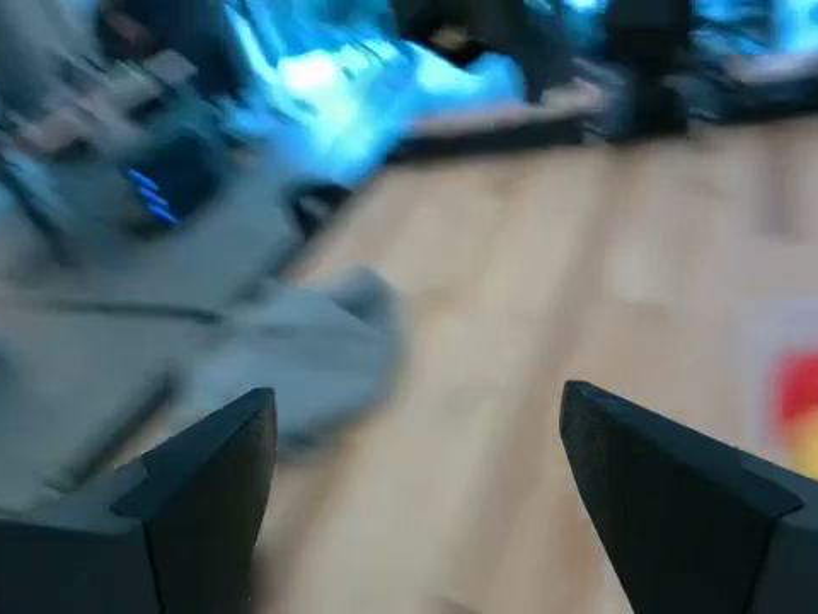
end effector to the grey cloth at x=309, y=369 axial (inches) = 11.7
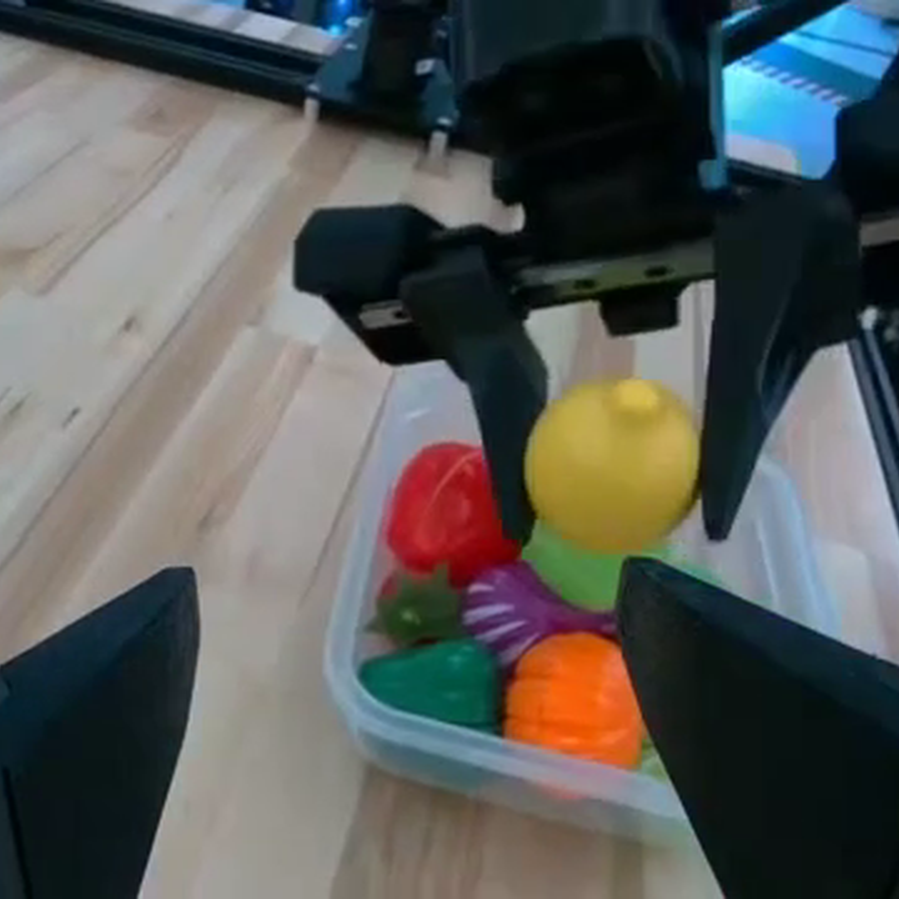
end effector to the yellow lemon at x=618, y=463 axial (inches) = 3.4
